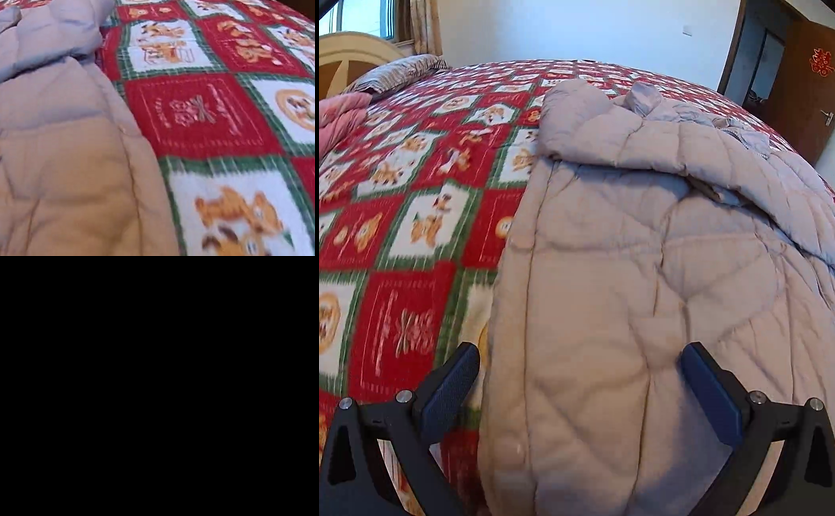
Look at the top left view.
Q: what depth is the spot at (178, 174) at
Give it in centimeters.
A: 15.3 centimeters
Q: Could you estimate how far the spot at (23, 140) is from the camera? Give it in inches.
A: 5.6 inches
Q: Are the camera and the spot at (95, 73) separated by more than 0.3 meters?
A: no
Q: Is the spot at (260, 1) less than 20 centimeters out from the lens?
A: no
